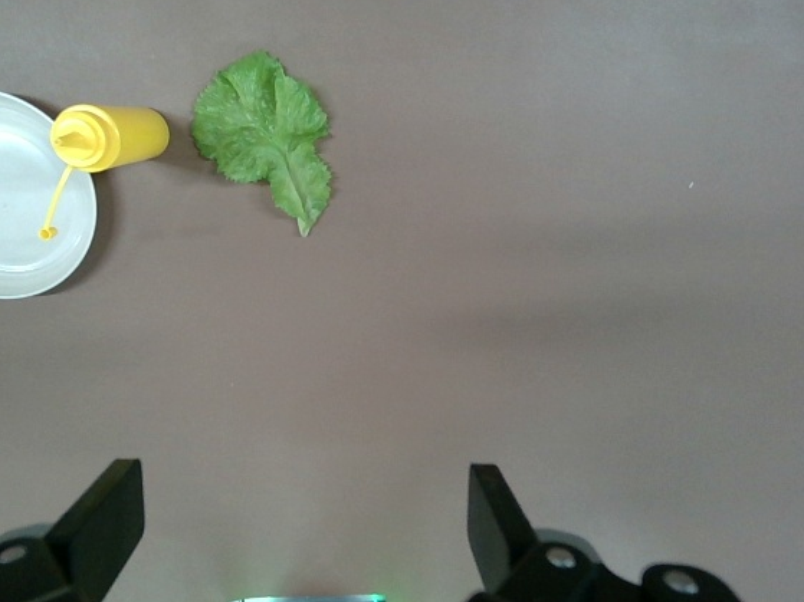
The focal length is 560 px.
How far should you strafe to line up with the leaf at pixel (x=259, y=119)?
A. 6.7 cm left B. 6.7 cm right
A
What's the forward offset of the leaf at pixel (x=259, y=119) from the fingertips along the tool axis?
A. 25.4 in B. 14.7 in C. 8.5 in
B
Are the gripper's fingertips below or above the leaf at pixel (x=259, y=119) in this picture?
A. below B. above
A
